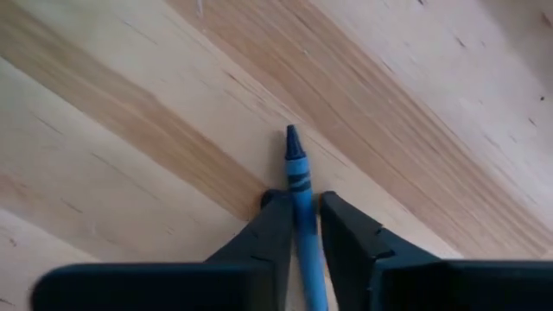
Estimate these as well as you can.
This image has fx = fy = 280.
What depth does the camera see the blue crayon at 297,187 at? 9.4cm
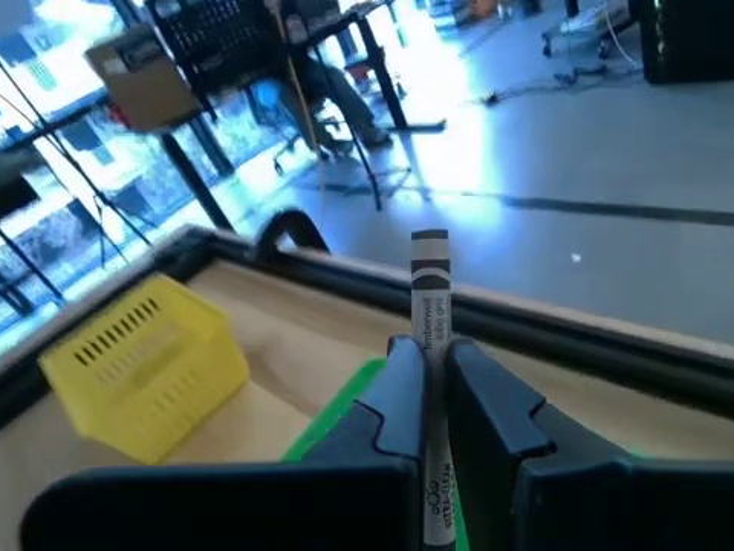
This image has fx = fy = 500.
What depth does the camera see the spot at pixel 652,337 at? 24.3cm
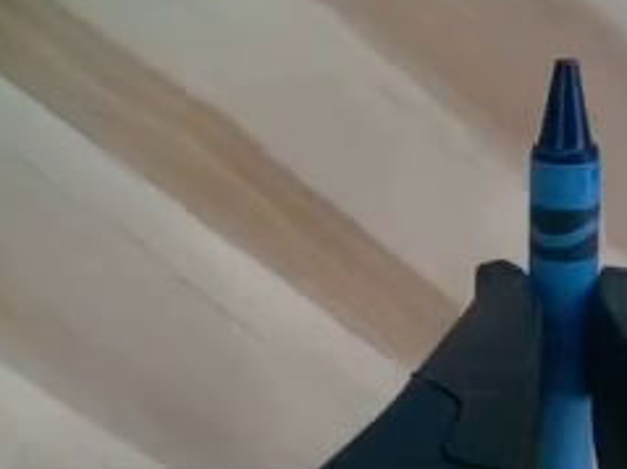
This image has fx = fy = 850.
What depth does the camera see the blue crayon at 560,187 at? 9.3cm
